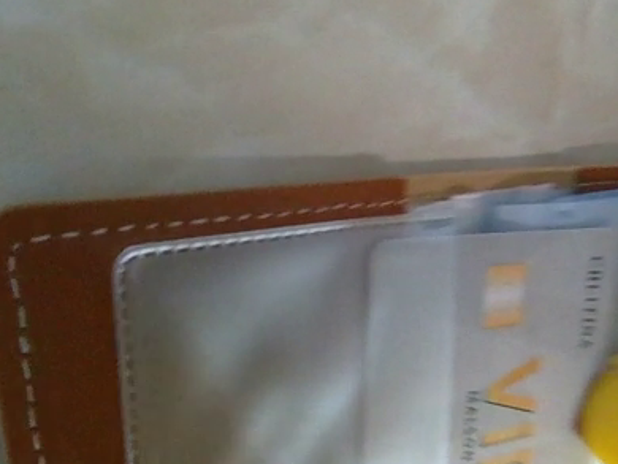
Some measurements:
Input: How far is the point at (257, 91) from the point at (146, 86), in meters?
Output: roughly 0.015 m
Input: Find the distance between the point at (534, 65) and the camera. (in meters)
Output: roughly 0.113 m
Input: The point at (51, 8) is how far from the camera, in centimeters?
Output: roughly 7.2 cm
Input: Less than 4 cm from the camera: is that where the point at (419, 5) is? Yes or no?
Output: no
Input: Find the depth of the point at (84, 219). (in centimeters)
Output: roughly 7.3 cm
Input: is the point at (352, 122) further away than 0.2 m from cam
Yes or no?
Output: no
